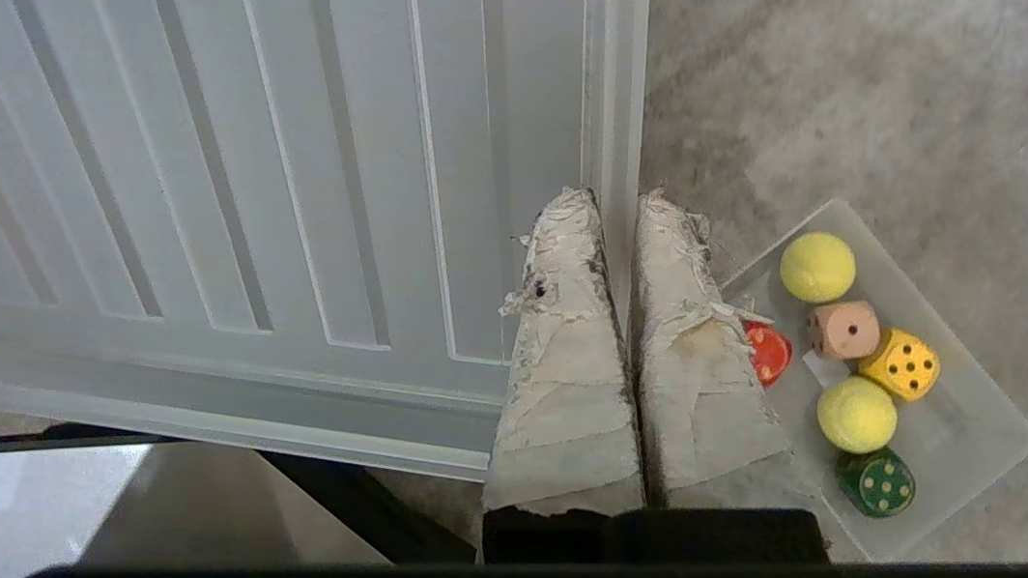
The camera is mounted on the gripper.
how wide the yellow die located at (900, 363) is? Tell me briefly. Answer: Close to 0.053 meters.
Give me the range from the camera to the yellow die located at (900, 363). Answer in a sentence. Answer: The yellow die located at (900, 363) sits about 0.545 meters away.
